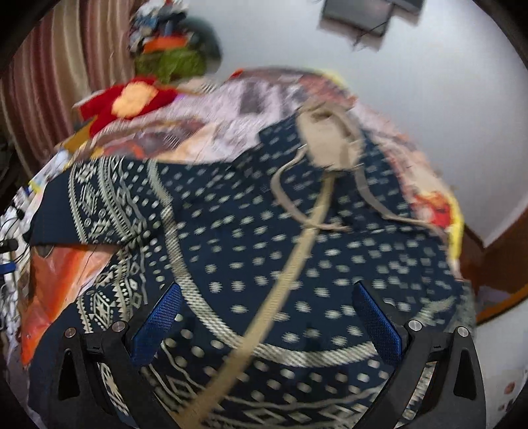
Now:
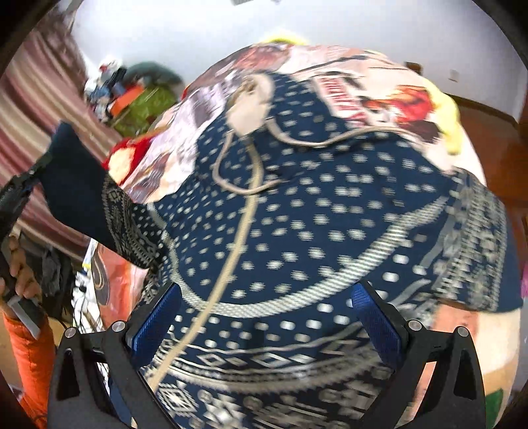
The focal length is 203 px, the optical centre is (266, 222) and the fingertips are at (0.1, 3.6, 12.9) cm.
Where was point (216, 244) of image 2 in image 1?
[256, 265]
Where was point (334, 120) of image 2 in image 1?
[405, 202]
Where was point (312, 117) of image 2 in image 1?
[388, 188]
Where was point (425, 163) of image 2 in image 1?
[447, 267]
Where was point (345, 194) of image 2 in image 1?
[398, 269]
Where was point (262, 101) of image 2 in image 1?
[353, 144]
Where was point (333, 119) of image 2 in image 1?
[403, 201]
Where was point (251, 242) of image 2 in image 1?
[306, 281]
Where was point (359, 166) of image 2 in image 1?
[410, 250]
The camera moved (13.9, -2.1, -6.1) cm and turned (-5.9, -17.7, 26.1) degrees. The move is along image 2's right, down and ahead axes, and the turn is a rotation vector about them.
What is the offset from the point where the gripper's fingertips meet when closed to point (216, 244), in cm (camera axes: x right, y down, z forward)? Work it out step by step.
Same point in image 1: (256, 265)
Lens distortion: small
Corrected for the turn = (256, 265) rotated by (5.9, 17.7, -26.1) degrees = (334, 231)
Parallax in x = 334 - 216 = 118 px
Pixels from centre = 334 - 266 = 68 px
Depth = (focal length * move right - pixels from centre * move ahead) / parallax = (203 * 13.9 - 68 * (-6.1)) / 118 = (2821.7 - (-414.8)) / 118 = 3236.5 / 118 = 27.4 cm
Right of the camera = (x - centre x) * depth / focal length = (216 - 266) * 27.4 / 203 = -6.7 cm
Down from the camera = (y - centre y) * depth / focal length = (244 - 222) * 27.4 / 203 = 3.0 cm
From the fingertips = (right, down, depth) - fingertips = (-6.7, 3.0, 27.4) - (0.1, 3.6, 12.9) = (-6.8, -0.6, 14.5) cm
Between the fingers? no
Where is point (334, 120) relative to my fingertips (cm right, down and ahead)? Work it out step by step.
Same point in image 1: (405, 202)
Lens distortion: too large to triangulate
Depth by eye ~ 22.9 cm
Right of the camera ~ 8.9 cm
Down from the camera ~ -13.3 cm
From the fingertips = (right, down, depth) - fingertips = (8.9, -13.3, 22.9) - (0.1, 3.6, 12.9) = (8.8, -16.9, 10.0) cm
Between the fingers? no
